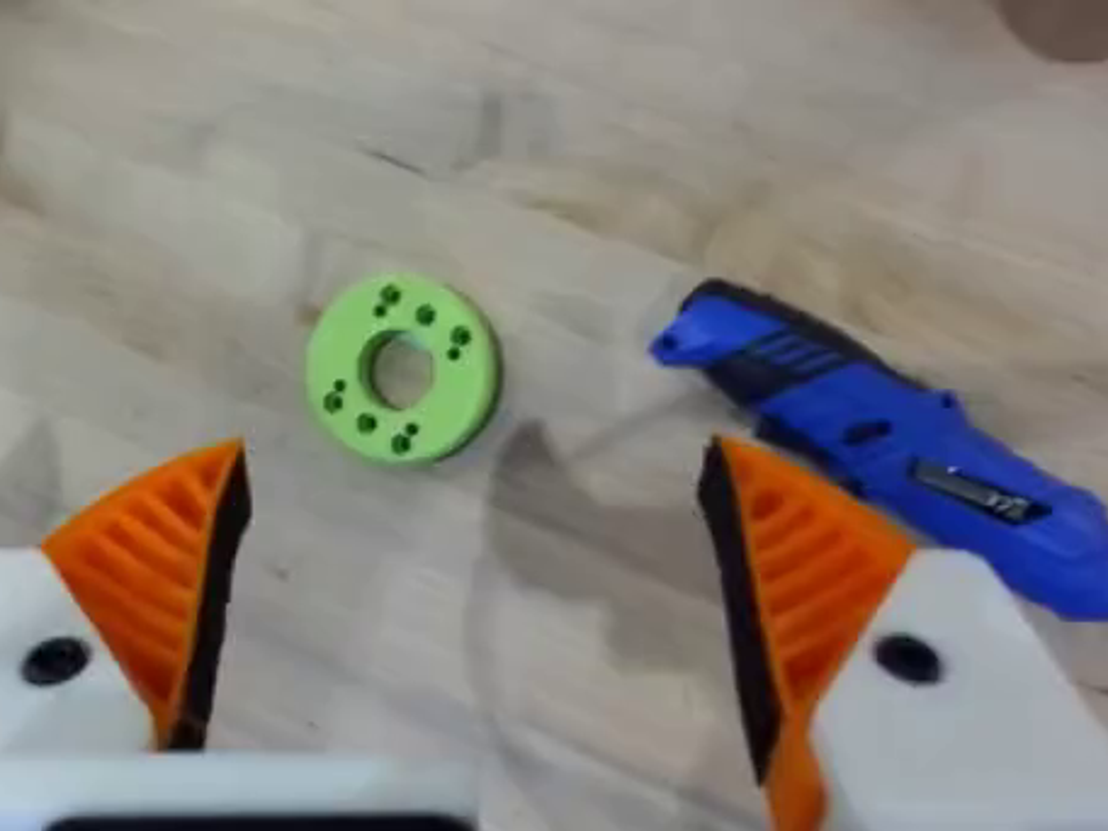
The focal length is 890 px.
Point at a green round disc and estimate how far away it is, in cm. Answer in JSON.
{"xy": [397, 304], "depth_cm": 40.8}
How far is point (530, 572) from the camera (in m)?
0.42
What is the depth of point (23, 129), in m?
0.47
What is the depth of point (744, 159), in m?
0.40
